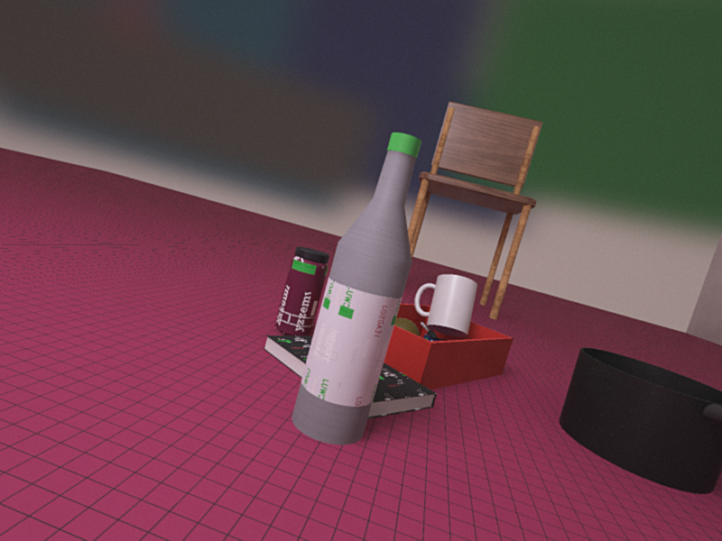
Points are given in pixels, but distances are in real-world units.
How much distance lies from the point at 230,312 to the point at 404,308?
0.343 m

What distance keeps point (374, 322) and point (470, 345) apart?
349 millimetres

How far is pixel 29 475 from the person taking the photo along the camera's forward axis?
277 mm

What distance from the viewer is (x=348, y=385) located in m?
0.409

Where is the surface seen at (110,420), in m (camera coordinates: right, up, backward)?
(-0.206, -0.124, -0.357)

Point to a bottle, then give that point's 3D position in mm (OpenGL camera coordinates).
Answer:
(359, 308), at (-1, -35, -400)

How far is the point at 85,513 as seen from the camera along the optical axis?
0.260 meters

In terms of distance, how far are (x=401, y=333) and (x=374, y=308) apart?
0.252 meters

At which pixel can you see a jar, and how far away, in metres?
(301, 292), 0.703 metres

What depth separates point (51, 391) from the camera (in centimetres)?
37.6

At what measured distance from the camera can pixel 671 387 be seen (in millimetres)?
675

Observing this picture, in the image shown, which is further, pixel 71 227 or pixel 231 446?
pixel 71 227

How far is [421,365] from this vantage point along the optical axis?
616 mm

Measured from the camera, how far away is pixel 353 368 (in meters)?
0.407

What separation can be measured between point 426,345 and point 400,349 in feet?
0.150

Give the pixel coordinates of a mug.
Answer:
[449,305]

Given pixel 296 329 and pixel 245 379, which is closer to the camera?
pixel 245 379

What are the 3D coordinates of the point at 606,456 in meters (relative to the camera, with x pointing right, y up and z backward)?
(0.315, -0.240, -0.559)

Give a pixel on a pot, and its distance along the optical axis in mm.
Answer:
(645, 420), 534 mm

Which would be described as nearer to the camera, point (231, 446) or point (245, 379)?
point (231, 446)

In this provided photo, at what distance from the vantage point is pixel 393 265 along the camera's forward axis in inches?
15.77
